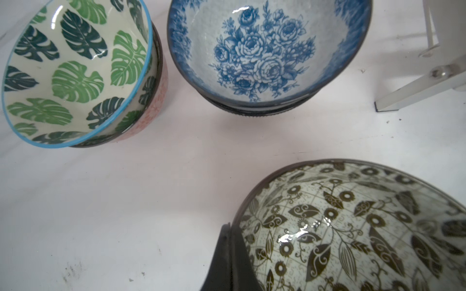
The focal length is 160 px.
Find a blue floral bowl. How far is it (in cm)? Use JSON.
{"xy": [258, 53], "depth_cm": 14.1}
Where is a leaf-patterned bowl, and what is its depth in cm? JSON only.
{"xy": [343, 224], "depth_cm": 11.6}
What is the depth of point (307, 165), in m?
0.091
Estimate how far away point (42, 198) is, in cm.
17.2
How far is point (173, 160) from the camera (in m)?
0.163
